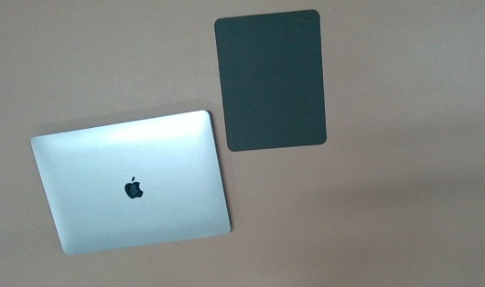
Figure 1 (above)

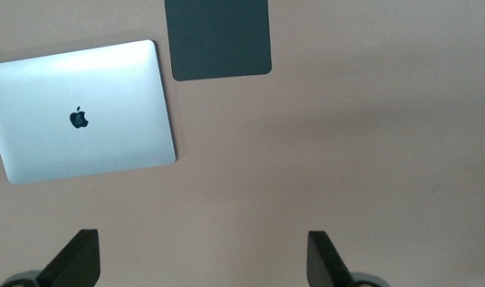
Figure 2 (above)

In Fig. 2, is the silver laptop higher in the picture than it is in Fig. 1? Yes
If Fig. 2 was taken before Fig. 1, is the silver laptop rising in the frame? No
